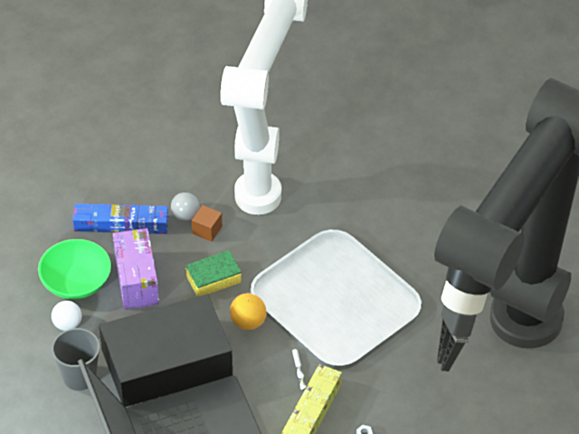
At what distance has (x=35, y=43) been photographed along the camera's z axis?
477.8cm

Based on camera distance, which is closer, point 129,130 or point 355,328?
point 355,328

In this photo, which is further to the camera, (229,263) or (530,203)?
(229,263)

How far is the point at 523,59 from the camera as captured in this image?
474.5 cm

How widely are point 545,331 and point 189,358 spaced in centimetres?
67.8

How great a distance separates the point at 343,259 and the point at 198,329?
0.367m

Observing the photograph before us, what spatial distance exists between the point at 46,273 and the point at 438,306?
76.3 centimetres

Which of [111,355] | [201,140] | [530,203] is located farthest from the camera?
[201,140]

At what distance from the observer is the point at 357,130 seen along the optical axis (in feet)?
15.144

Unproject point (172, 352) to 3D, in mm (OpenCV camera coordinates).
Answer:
(-218, 251, 4155)

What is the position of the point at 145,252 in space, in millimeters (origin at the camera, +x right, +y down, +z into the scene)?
(-278, 69, 4314)

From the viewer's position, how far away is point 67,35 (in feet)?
15.725

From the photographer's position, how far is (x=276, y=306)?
4.322 metres

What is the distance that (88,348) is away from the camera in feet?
13.775

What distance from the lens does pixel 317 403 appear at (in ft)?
13.558

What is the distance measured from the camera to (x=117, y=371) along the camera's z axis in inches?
162.49

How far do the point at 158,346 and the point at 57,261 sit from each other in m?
0.339
